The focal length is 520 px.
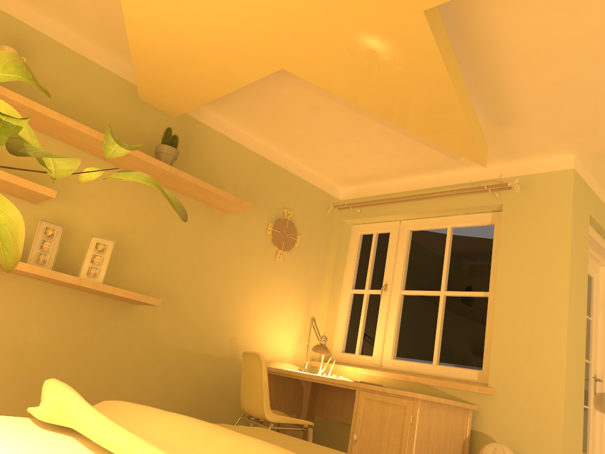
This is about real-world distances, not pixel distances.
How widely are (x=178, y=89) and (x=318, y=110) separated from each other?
0.94 meters

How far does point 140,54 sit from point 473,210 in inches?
101

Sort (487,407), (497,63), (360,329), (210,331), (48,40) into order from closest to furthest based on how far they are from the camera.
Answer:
(497,63)
(48,40)
(487,407)
(210,331)
(360,329)

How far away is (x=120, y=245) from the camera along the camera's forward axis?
129 inches

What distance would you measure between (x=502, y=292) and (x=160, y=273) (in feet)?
7.45

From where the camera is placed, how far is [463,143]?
3.08 metres

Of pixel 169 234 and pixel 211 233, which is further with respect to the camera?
pixel 211 233

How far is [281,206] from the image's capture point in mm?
4286

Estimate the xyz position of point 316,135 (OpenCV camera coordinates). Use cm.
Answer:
(10, -68, 388)

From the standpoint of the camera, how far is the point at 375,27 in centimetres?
224

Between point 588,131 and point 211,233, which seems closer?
point 588,131

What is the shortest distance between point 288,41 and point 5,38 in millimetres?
1644

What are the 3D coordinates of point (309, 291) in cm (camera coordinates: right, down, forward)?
(6, 54, 445)

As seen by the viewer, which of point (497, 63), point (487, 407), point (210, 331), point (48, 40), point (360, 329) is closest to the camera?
point (497, 63)

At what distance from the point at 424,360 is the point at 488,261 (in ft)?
2.85

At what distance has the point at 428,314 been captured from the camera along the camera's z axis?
399cm

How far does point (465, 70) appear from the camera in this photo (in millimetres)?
2808

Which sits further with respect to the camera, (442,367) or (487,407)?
(442,367)

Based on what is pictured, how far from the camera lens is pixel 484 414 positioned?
3.31 metres

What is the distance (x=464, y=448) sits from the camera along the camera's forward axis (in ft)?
10.6

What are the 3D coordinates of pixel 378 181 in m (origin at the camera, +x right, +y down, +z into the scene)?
(0.65, -0.39, 4.50)

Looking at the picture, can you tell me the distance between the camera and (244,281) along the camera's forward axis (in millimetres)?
3959

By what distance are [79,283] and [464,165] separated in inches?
108
